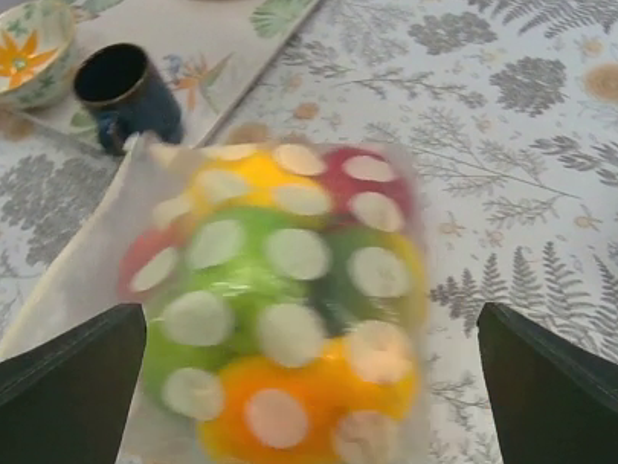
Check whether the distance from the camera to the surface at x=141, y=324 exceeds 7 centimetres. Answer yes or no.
Yes.
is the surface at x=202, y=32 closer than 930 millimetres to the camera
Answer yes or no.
Yes.
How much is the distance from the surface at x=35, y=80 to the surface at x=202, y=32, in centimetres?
~15.8 centimetres.
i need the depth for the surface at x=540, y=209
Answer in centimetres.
~40.7 centimetres.
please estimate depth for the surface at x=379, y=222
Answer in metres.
~0.314 metres.
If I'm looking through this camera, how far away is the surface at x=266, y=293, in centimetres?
~26.5 centimetres.
